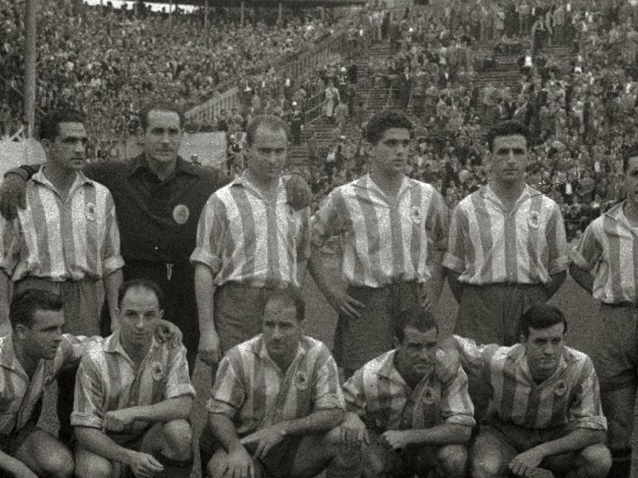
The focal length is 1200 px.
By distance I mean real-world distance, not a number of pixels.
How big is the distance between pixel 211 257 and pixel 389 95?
95.1ft

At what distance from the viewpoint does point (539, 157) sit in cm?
2738

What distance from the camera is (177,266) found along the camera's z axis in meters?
6.14

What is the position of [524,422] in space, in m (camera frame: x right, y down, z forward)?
(0.94, 0.84, 5.49)

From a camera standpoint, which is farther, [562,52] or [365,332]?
[562,52]

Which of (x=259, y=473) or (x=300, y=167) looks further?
(x=300, y=167)

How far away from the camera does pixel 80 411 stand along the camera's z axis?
512 centimetres

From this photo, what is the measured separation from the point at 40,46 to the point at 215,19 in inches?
550

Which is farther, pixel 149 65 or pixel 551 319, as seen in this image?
pixel 149 65

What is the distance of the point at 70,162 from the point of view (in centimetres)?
566

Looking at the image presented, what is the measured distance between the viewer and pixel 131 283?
522cm

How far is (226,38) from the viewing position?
50342 mm

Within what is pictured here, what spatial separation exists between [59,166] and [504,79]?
28762 mm

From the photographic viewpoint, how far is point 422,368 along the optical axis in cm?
525

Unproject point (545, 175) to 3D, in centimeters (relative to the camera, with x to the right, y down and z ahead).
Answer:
(492, -137, 2600)

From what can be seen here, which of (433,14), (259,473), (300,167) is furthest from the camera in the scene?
(433,14)

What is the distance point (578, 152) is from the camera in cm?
2712

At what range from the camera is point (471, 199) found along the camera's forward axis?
5949mm

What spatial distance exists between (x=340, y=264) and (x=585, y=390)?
1.47m

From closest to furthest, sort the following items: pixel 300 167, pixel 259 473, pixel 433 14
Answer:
pixel 259 473, pixel 300 167, pixel 433 14

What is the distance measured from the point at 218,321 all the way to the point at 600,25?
98.5 ft

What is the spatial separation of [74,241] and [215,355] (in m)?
0.89

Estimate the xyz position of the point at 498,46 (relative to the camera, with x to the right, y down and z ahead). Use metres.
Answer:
(5.21, -5.59, 34.92)
